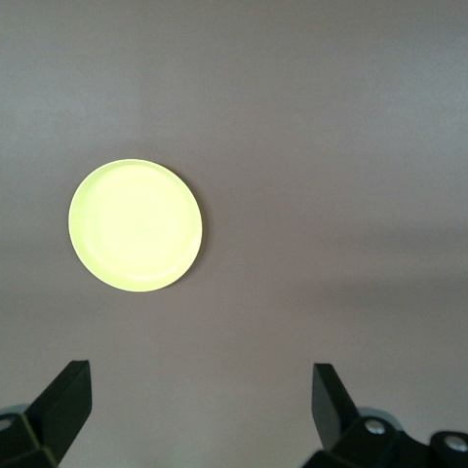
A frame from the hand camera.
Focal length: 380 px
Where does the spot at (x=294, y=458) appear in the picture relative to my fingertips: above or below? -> below
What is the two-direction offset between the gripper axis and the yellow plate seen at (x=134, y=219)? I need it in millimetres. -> 121 millimetres to the left, 39 millimetres up
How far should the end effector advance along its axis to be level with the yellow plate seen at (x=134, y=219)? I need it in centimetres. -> roughly 37.3 centimetres
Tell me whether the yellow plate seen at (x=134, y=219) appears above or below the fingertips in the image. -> above
